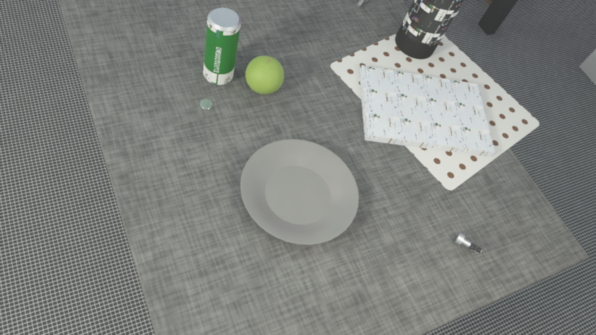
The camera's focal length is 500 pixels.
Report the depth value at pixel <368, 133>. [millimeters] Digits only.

877

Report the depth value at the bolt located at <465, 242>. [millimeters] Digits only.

797

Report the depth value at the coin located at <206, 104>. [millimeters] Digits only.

854

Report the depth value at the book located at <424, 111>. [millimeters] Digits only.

935

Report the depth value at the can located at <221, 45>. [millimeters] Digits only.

801

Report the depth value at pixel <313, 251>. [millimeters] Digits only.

750

